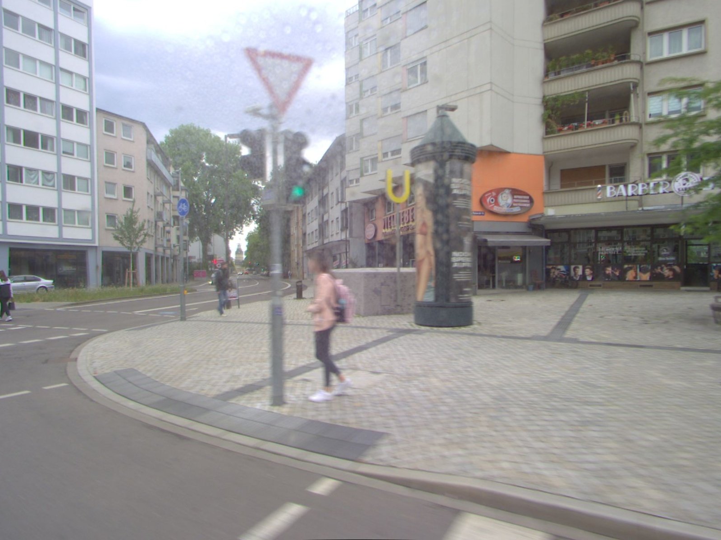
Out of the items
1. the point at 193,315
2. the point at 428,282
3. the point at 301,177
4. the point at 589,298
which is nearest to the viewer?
the point at 301,177

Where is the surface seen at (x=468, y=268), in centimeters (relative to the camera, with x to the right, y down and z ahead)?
(271, -4, 1111)

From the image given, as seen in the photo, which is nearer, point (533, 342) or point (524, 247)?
point (533, 342)

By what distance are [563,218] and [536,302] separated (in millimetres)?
6105

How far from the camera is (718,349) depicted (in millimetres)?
8025

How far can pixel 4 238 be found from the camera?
33.2m

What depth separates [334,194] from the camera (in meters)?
45.7

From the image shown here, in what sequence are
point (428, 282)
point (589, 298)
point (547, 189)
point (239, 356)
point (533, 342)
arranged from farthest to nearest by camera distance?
point (547, 189), point (589, 298), point (428, 282), point (533, 342), point (239, 356)

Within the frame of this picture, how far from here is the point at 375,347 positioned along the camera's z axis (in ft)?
28.4

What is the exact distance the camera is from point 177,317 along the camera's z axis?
16.8 meters

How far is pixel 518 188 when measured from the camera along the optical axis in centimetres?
2252

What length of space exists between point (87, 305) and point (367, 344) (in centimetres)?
1713

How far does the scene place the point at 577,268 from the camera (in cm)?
2285

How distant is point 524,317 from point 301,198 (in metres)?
9.38

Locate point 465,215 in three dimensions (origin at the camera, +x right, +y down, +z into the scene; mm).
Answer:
(2615, -1293, 11041)

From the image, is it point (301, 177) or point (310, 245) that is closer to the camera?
point (301, 177)

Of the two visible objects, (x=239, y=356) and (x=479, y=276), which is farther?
(x=479, y=276)

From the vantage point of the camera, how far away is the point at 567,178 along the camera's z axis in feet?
80.7

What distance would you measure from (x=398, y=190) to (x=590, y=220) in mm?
13051

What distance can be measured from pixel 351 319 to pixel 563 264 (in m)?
20.9

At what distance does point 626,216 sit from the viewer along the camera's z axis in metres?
20.0

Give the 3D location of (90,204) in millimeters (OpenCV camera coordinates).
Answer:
(-23711, -5482, 38869)

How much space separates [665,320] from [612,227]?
11895mm
